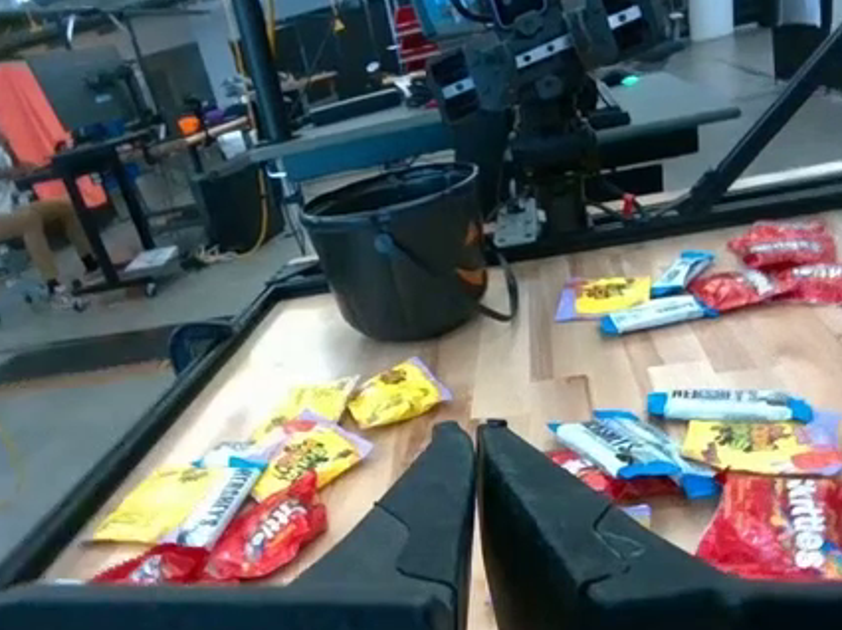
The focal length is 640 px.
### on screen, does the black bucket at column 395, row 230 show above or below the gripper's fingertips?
Above

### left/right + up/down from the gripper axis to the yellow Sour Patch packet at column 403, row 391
Left by 0.021 metres and down by 0.155 metres

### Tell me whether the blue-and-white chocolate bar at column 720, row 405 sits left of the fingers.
No

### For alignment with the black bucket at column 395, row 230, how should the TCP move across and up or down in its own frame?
Left by 0.029 metres and down by 0.044 metres

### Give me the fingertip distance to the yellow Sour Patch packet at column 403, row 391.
0.397 metres

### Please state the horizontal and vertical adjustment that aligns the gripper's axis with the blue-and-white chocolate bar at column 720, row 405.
Right by 0.180 metres and down by 0.121 metres

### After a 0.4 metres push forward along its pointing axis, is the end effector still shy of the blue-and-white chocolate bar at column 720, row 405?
No

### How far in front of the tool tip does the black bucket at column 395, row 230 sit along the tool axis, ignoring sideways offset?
0.444 metres

